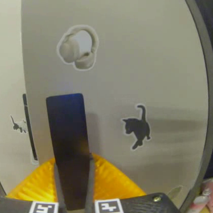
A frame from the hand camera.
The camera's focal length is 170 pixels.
How far does the point at (104, 176) lie from the point of view of this shot (centimeters)?
About 11.2 cm.
Order the point at (38, 207) and the point at (56, 20) by distance to the camera: which is closest?
The point at (38, 207) is in front.
So which is further, the point at (119, 81) or the point at (26, 204)?
The point at (119, 81).
For the point at (31, 200) and the point at (65, 112), which is farther from the camera?
Looks like the point at (65, 112).
How distant is the point at (65, 112) from the point at (31, 200) (centimeters)?
Straight line: 8.1 cm.
